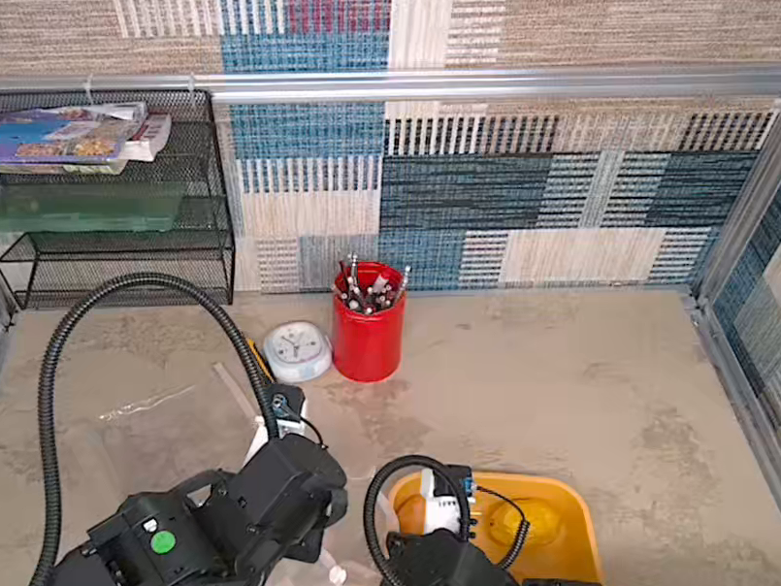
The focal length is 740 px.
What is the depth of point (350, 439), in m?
1.087
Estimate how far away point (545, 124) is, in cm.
104.0
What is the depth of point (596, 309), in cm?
122.2
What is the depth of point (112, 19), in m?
0.895
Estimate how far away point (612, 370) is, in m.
1.129
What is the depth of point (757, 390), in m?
1.144
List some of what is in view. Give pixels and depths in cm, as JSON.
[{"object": "black wire shelf rack", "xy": [93, 199], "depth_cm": 105.8}, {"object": "red ribbed pen cup", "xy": [367, 336], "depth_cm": 110.5}, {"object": "green tray in rack", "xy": [42, 206], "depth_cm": 100.1}, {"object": "colourful book on rack", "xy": [74, 137], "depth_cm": 83.3}, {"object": "white round clock", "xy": [293, 352], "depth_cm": 111.6}]
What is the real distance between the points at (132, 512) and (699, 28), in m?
0.907
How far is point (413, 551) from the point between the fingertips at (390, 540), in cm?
19.1
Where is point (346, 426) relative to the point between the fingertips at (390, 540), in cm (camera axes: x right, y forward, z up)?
-4.1, 27.1, 10.5
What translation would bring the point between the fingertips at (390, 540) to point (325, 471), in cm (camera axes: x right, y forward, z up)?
-7.1, -28.9, 11.8
